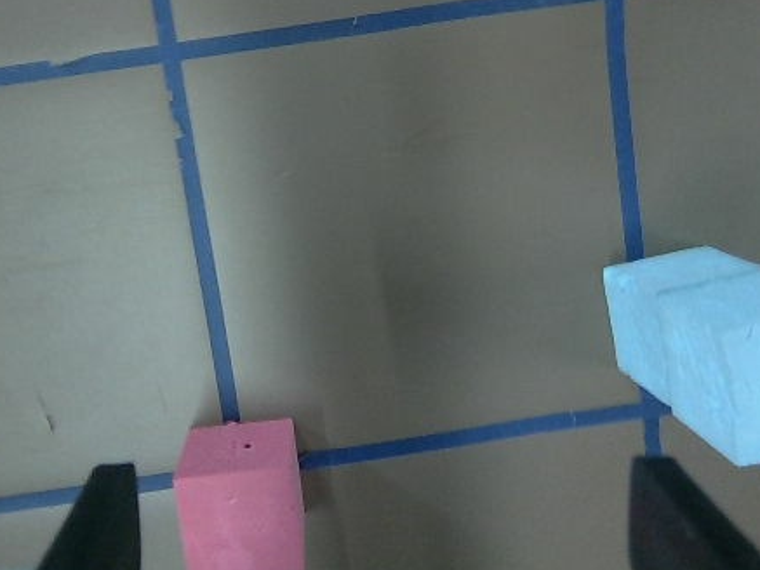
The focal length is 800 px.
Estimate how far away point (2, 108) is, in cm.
45.3
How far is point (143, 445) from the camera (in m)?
0.48
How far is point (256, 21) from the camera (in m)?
0.45
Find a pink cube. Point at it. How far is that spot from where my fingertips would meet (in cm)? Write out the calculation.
Where the fingertips would meet: pixel (378, 475), depth: about 16.0 cm
Pink cube: pixel (239, 497), depth: about 42.4 cm
Ahead = object depth - fingertip depth = 42.4 - 16.0 = 26.4 cm
Right of the fingertips: about -5.4 cm
Down from the fingertips: about 10.8 cm
Total distance = sqrt(ahead^2 + right^2 + down^2) = sqrt(26.4^2 + (-5.4)^2 + 10.8^2) = 29.0 cm
